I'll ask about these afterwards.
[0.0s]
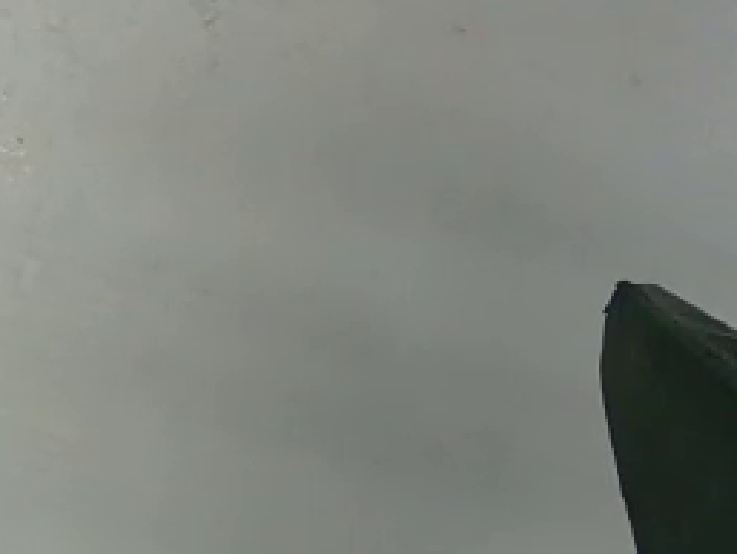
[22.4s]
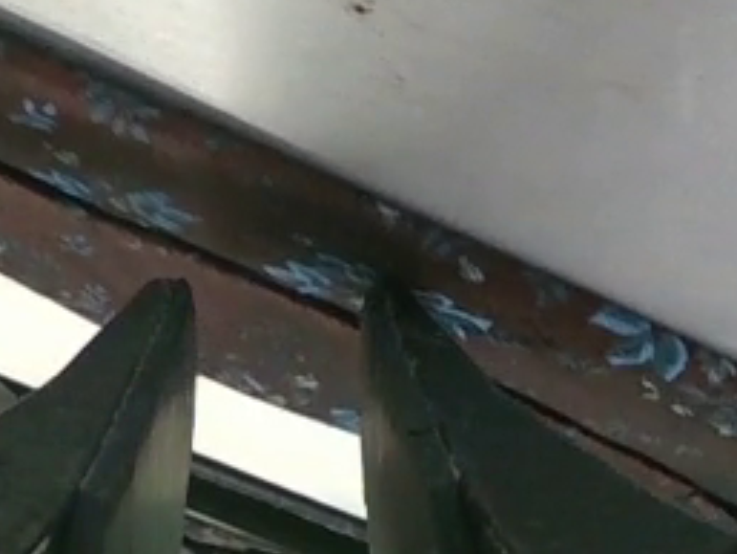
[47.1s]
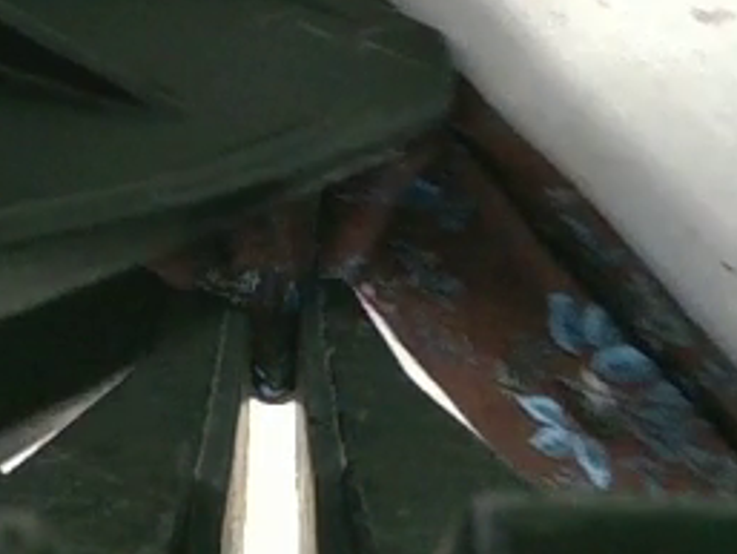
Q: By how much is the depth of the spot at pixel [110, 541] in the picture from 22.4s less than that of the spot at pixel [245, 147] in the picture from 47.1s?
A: 4.2 cm
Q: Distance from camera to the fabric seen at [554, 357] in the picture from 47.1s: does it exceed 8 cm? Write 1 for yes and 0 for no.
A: 1
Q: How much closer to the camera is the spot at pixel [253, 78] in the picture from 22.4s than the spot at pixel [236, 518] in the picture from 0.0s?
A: 20.0 cm
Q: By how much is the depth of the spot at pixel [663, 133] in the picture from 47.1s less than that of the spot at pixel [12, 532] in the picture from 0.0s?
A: 17.6 cm
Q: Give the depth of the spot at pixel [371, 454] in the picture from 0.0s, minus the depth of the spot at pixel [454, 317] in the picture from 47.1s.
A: 16.0 cm
